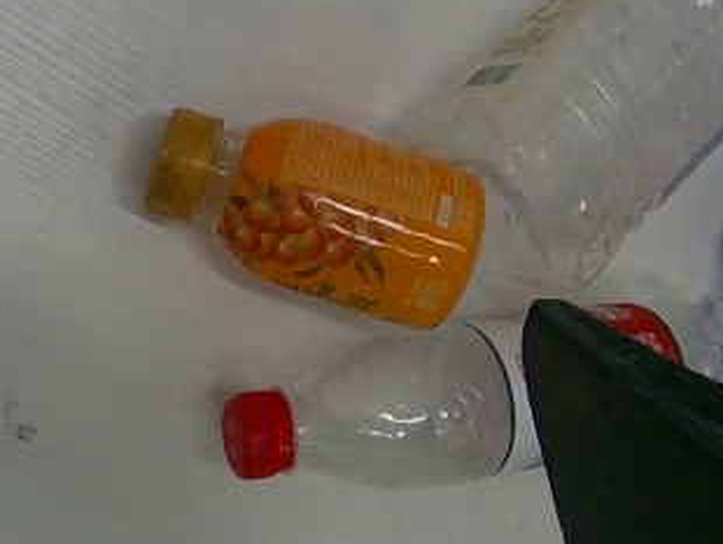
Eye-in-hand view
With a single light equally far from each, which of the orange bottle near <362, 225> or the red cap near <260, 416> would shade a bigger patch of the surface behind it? the orange bottle
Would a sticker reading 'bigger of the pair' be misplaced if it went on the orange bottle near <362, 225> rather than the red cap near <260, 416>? no
